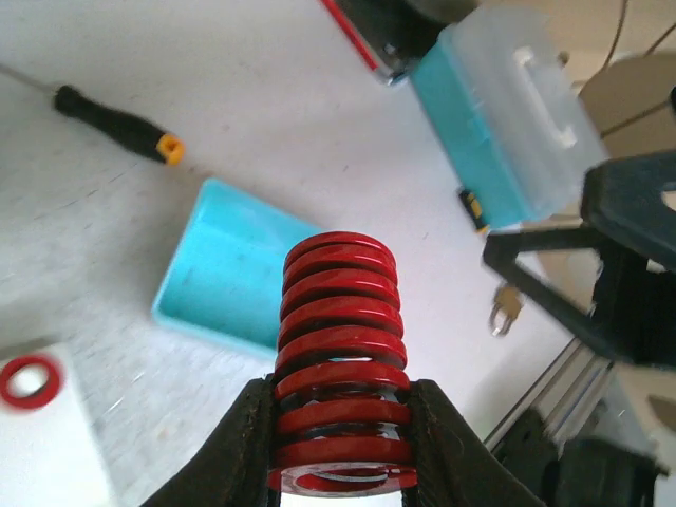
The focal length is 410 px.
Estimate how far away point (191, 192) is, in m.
0.360
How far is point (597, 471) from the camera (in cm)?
31.4
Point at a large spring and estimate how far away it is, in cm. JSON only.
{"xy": [341, 380], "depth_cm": 8.0}
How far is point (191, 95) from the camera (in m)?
0.385
